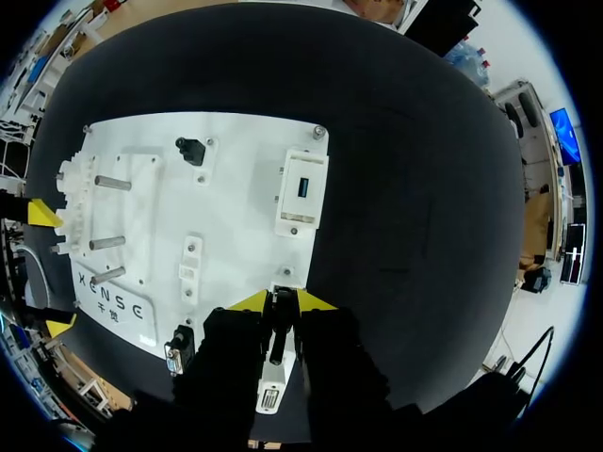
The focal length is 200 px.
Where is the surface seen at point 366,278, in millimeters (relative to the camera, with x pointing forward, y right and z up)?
(160, 65, -50)

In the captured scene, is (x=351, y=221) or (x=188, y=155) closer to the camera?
(x=188, y=155)

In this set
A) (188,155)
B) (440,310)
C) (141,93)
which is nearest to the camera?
(188,155)

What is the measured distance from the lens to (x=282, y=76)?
15.1cm

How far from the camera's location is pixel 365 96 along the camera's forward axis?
15.6cm

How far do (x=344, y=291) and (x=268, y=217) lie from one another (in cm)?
8.9

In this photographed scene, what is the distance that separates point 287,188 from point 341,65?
0.496 ft

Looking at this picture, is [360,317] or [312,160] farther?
[360,317]

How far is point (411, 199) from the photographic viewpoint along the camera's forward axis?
16.0 centimetres

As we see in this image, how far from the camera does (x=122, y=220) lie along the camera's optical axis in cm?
13.6

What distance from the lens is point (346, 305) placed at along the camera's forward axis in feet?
0.526

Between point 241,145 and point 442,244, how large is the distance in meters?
0.215

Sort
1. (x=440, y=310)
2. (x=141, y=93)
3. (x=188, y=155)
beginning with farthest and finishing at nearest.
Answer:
(x=440, y=310), (x=141, y=93), (x=188, y=155)

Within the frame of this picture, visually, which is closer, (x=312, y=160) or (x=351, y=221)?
(x=312, y=160)

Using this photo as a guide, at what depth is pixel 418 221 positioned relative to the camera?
0.161m

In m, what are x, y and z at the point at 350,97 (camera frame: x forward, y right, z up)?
(0.155, 0.055, 0.115)

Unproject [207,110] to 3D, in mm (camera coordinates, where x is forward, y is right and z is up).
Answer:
(148, -75, 99)

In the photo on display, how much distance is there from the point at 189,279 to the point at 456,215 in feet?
0.892

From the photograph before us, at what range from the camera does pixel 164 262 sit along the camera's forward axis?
0.145m

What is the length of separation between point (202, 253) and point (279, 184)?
82 millimetres

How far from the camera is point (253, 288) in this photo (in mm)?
148

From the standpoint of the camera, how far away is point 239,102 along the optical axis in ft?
0.491

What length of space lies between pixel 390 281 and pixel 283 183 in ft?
0.427
